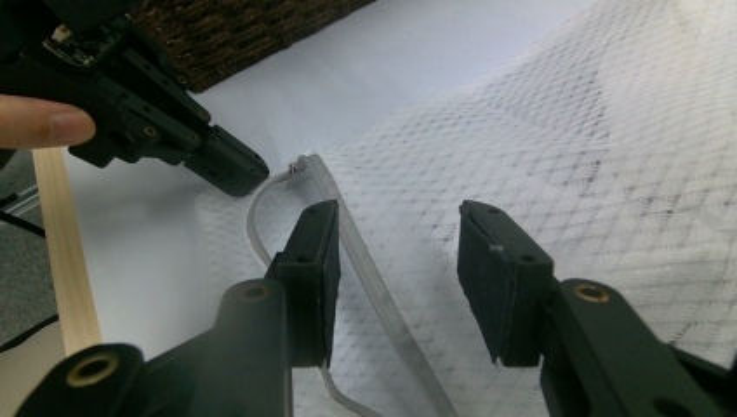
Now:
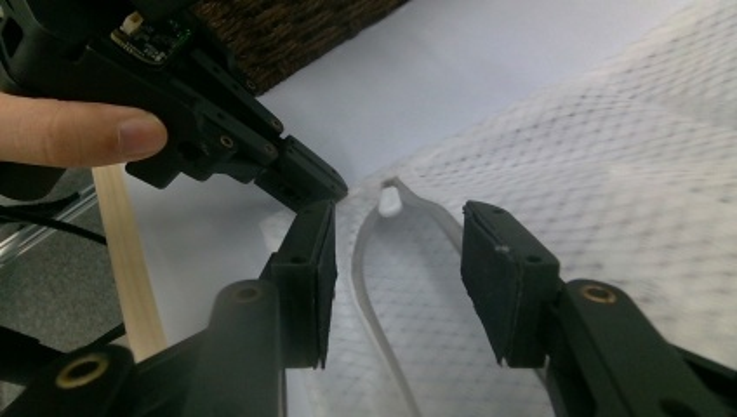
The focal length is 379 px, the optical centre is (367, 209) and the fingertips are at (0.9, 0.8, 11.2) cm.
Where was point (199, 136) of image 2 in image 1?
[123, 126]
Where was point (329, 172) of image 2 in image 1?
[251, 157]
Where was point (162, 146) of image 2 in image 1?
[92, 135]
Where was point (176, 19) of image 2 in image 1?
[107, 26]
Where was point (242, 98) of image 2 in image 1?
[172, 92]
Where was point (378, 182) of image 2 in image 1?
[293, 166]
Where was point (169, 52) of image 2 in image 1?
[98, 56]
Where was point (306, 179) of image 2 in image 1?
[228, 163]
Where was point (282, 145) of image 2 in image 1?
[206, 133]
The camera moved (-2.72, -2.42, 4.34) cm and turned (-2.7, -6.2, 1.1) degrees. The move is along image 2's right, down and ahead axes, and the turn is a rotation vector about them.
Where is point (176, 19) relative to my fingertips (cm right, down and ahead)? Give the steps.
Match in image 1: (107, 26)
Lens distortion: small, but the point shifts too little to triangulate reliably
Depth ~ 13.8 cm
Right of the camera = (x - centre x) * depth / focal length = (176 - 367) * 13.8 / 379 = -7.0 cm
Down from the camera = (y - centre y) * depth / focal length = (19 - 209) * 13.8 / 379 = -6.9 cm
From the fingertips = (right, down, depth) - fingertips = (-7.0, -6.9, 13.8) - (0.9, 0.8, 11.2) = (-7.9, -7.7, 2.6) cm
Would the fingertips close on that exact spot? no
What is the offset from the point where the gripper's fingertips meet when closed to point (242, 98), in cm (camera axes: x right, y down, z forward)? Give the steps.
Match in image 1: (172, 92)
Lens distortion: small
Corrected for the turn = (172, 92) rotated by (2.7, 6.2, -1.1) degrees = (217, 82)
Shift in x = 217 - 242 = -25 px
Pixels from centre = 217 - 367 = -150 px
Depth = (focal length * move right - pixels from centre * move ahead) / shift = (379 * (-2.72) - (-150) * 4.34) / (-25) = (-1030.88 - (-651)) / (-25) = -379.88 / (-25) = 15.2 cm
Right of the camera = (x - centre x) * depth / focal length = (242 - 367) * 15.2 / 379 = -5.0 cm
Down from the camera = (y - centre y) * depth / focal length = (98 - 209) * 15.2 / 379 = -4.5 cm
From the fingertips = (right, down, depth) - fingertips = (-5.0, -4.5, 15.2) - (0.9, 0.8, 11.2) = (-5.9, -5.3, 4.0) cm
Would the fingertips close on that exact spot? no
